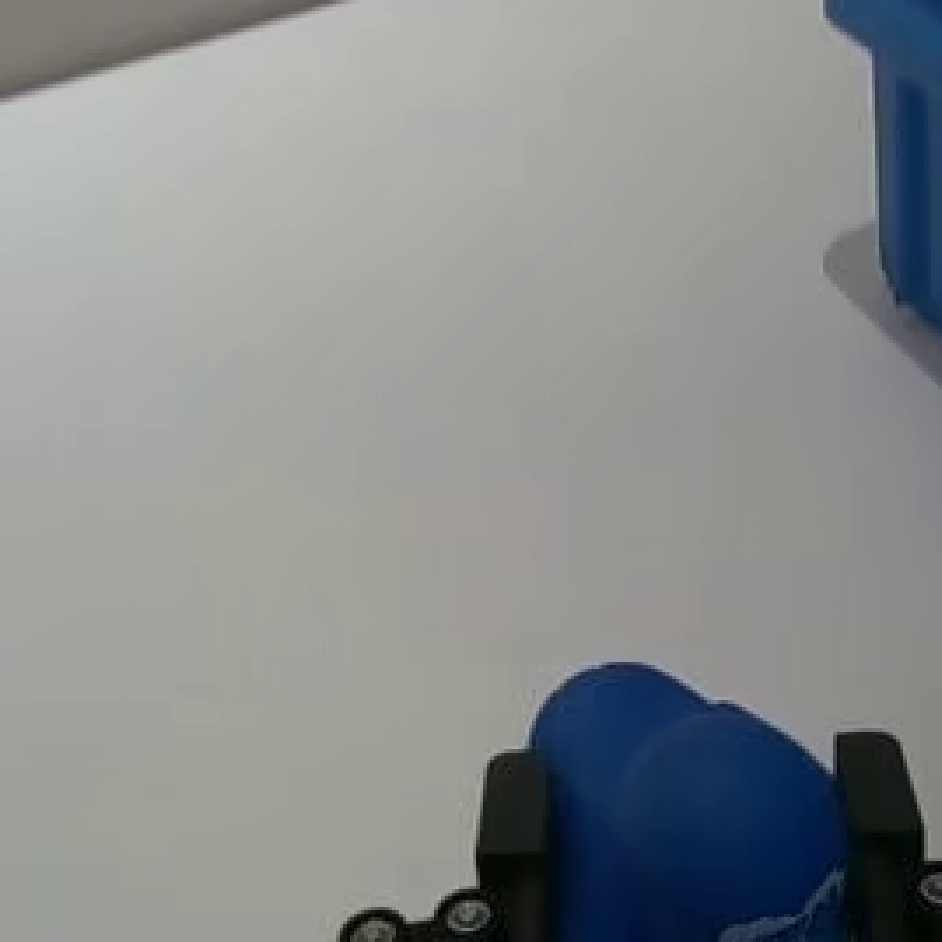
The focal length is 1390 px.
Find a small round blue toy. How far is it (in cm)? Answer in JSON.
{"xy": [691, 859], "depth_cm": 15.5}
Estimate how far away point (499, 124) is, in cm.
37.1
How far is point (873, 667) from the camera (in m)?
0.23
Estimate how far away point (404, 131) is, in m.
0.37
